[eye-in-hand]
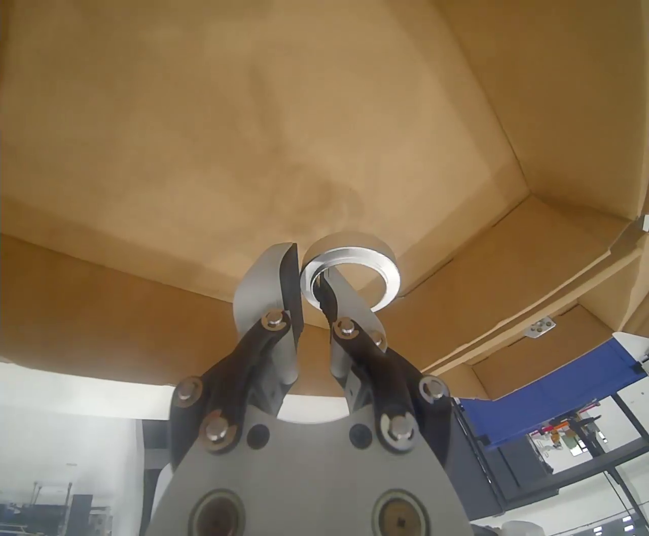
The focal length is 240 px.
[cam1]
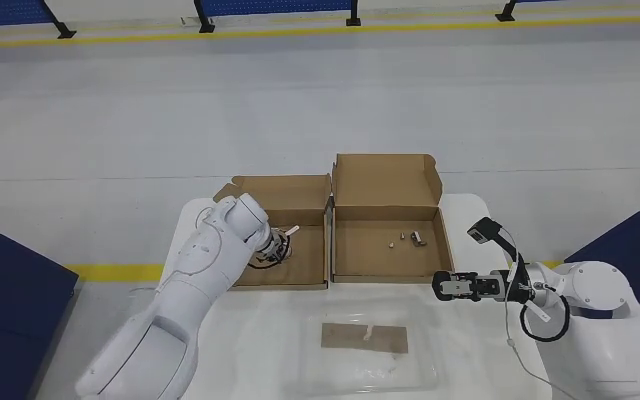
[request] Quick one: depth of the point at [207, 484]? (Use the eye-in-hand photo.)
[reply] Approximately 5.0 centimetres.
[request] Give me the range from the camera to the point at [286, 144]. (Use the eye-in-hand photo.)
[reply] Approximately 11.8 centimetres.
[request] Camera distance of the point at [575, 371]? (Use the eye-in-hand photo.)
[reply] Approximately 81.9 centimetres.
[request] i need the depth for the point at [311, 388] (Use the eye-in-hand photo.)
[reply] Approximately 18.9 centimetres.
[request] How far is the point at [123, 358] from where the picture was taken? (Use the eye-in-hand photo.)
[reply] Approximately 12.2 centimetres.
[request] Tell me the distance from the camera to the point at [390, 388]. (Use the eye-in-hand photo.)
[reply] Approximately 6.9 centimetres.
